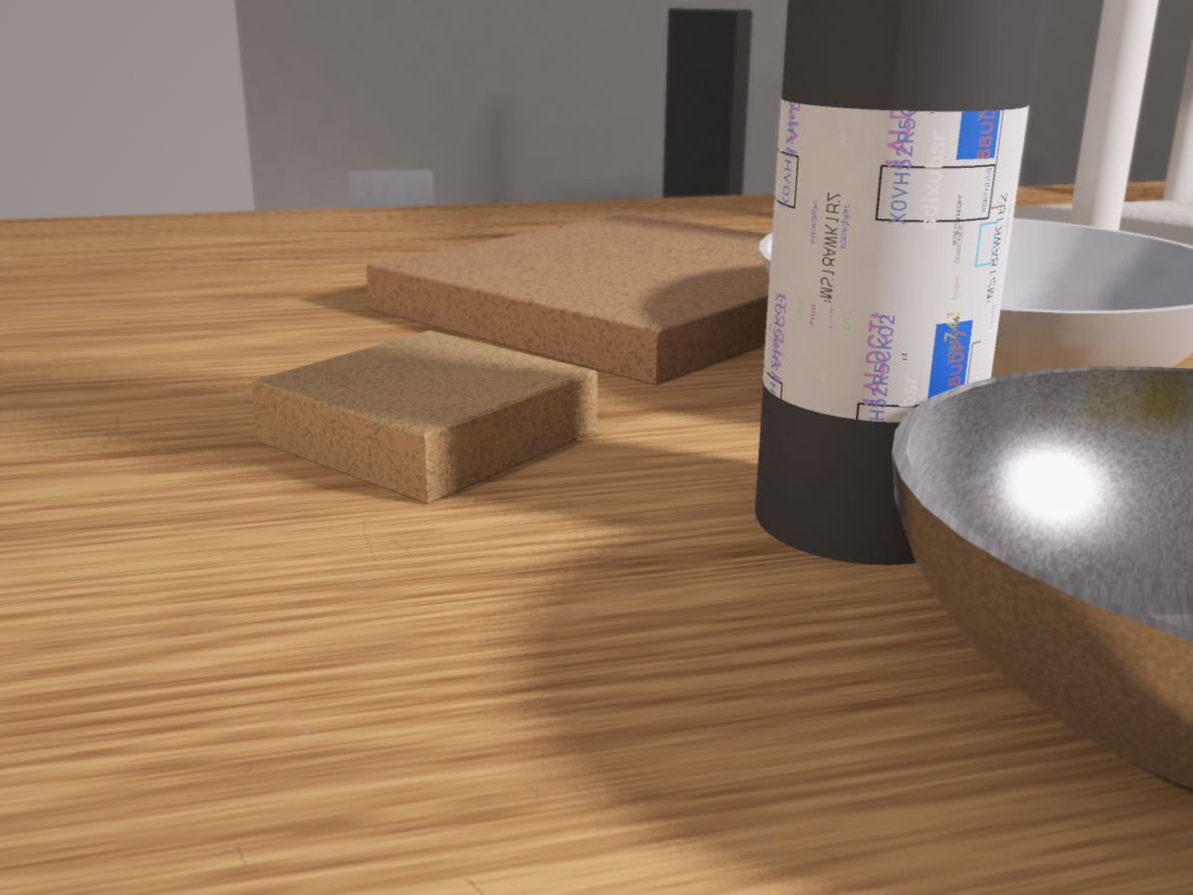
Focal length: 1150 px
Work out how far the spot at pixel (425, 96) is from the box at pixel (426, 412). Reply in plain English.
Straight-line distance, the spot at pixel (425, 96) to the box at pixel (426, 412): 181.6 inches.
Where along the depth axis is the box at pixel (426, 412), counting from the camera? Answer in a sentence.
Seen from the camera, the box at pixel (426, 412) lies at a depth of 13.6 inches.
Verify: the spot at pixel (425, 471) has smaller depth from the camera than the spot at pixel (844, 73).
No
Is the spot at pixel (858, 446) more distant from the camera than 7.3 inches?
Yes
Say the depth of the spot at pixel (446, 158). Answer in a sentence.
In this image, the depth of the spot at pixel (446, 158) is roughly 185.8 inches.
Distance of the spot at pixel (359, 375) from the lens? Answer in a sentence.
As far as I can tell, the spot at pixel (359, 375) is 14.9 inches from the camera.
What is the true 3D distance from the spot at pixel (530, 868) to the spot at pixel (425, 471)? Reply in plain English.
Straight-line distance, the spot at pixel (530, 868) to the spot at pixel (425, 471): 6.1 inches.
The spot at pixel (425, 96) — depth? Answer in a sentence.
Looking through the camera, the spot at pixel (425, 96) is about 184.5 inches away.
